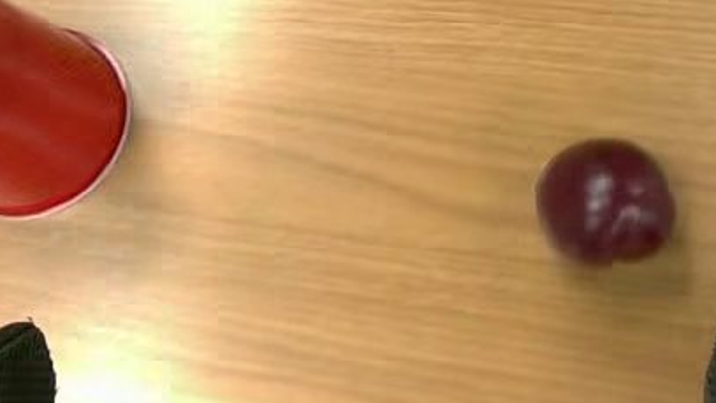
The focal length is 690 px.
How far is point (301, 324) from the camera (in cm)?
29.4
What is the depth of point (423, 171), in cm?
30.9
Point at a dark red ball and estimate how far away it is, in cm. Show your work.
Location: (606, 203)
Endpoints: (536, 210), (672, 193)
Span in the image = sqrt((672 - 536)**2 + (210 - 193)**2) = 137 px
Physical span ~ 5.2 cm
Distance from the camera = focal length * physical span / span in the image = 690 * 5.2 / 137 = 26.2 cm
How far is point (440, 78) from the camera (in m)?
0.322
